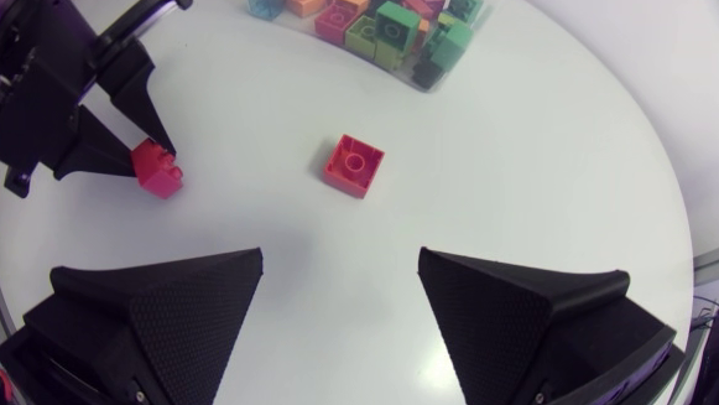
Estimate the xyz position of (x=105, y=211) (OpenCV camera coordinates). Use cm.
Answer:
(-21.7, 1.3, 16.9)

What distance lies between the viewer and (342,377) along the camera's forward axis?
0.539ft

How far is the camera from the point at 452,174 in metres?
0.218

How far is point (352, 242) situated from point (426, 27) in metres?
0.163

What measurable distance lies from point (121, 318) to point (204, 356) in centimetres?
3.4

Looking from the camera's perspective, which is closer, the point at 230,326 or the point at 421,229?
the point at 230,326

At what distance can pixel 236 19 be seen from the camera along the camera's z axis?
24.5 centimetres

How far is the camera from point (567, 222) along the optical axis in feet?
0.729

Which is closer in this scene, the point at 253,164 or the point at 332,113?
the point at 253,164

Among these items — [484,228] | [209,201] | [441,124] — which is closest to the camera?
[209,201]

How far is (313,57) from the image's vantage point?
0.236m

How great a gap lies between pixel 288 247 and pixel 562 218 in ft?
0.815

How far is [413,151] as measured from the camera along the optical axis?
21.9 centimetres

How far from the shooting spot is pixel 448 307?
88mm

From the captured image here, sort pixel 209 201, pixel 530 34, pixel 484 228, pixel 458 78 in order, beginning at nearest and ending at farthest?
pixel 209 201 → pixel 484 228 → pixel 458 78 → pixel 530 34

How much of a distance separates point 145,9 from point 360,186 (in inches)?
6.67

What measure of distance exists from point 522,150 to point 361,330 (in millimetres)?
215

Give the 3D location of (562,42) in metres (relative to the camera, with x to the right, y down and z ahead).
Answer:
(0.351, -0.259, 0.326)

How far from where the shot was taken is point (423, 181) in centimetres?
21.3

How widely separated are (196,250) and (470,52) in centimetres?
33.1

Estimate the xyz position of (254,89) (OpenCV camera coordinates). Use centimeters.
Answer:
(-9.1, -9.7, 21.9)

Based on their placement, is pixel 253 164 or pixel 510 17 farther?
pixel 510 17

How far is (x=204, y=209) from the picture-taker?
184mm
